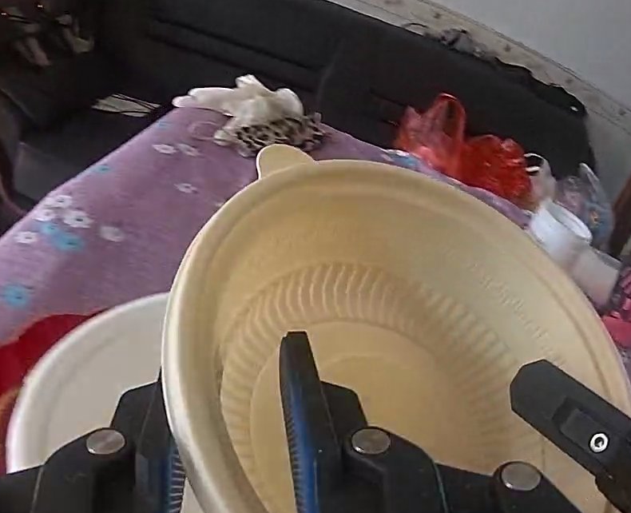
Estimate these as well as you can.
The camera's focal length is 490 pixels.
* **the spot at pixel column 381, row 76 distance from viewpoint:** 1.50 metres.
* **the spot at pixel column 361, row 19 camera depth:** 1.51 metres.
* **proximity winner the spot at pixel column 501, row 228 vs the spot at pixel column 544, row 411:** The spot at pixel column 544, row 411.
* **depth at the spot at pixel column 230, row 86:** 1.48 metres.
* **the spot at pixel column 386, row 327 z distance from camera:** 0.17 metres.
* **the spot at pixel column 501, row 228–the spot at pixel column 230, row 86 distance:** 1.46 metres.
